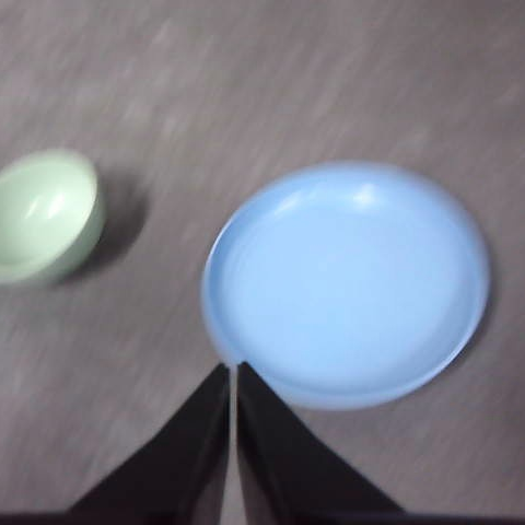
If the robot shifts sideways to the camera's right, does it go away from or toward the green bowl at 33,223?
away from

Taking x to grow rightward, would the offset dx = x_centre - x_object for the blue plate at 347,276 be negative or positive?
negative

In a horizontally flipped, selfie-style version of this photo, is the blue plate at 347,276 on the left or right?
left

